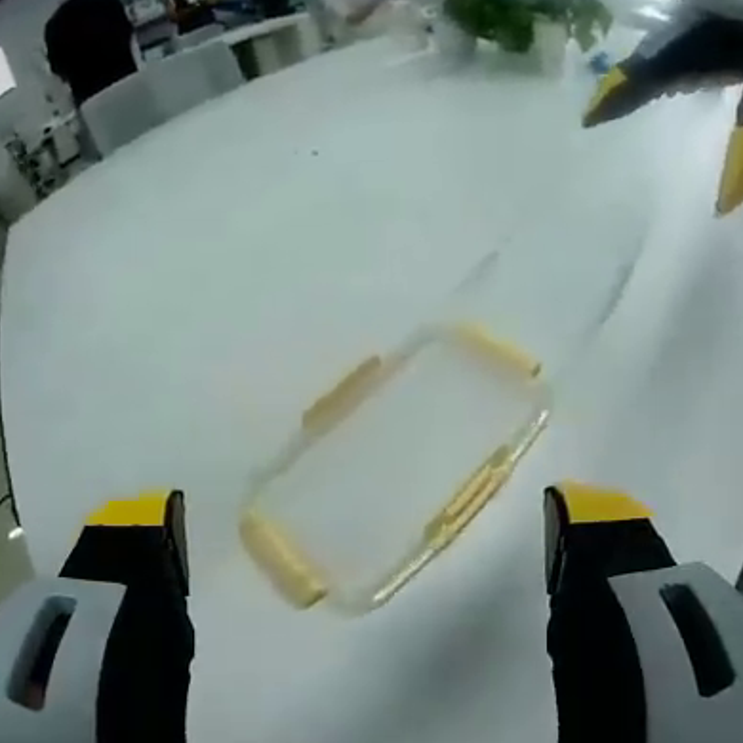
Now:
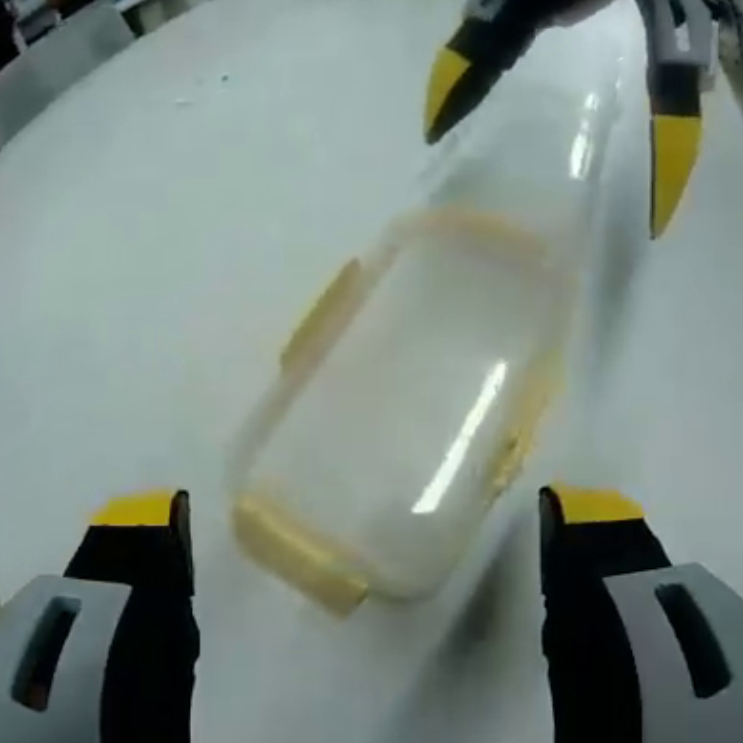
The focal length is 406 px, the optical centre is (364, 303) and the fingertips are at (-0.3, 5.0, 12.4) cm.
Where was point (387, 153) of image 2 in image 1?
[448, 245]
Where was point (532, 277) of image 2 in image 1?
[518, 393]
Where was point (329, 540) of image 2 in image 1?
[308, 558]
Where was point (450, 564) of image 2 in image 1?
[390, 597]
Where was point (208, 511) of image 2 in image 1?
[223, 513]
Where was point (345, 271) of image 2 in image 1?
[365, 364]
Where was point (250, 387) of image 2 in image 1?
[278, 432]
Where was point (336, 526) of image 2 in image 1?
[316, 547]
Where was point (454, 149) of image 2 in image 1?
[493, 262]
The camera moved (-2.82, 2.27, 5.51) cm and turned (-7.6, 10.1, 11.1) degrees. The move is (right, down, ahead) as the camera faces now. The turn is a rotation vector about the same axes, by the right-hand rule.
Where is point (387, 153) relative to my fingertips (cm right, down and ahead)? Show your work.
Match in image 1: (448, 245)
Lens distortion: too large to triangulate
Estimated depth ≈ 27.2 cm
Right of the camera ≈ 1.6 cm
Down from the camera ≈ -10.6 cm
From the fingertips = (right, down, depth) − fingertips = (1.6, -10.6, 27.2) − (-0.3, 5.0, 12.4) = (1.9, -15.6, 14.8) cm
Would the fingertips close on that exact spot? no
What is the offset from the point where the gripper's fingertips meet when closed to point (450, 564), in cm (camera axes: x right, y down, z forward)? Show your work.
Match in image 1: (390, 597)
Lens distortion: large, but it mostly cancels out here
Without the rotation = (390, 597) rotated by (7.6, -10.1, -11.1) degrees = (366, 518)
Parallax in x = 366 − 450 = -84 px
Pixels from centre = 366 − 364 = 2 px
Depth = (focal length × move right − pixels from centre × move ahead) / parallax = (406 × (-2.82) − 2 × 5.51) / (-84) = (-1144.92 − 11.02) / (-84) = -1155.94 / (-84) = 13.8 cm
Right of the camera ≈ 3.5 cm
Down from the camera ≈ 10.7 cm
From the fingertips = (right, down, depth) − fingertips = (3.5, 10.7, 13.8) − (-0.3, 5.0, 12.4) = (3.8, 5.7, 1.4) cm
Would the fingertips close on that exact spot? no
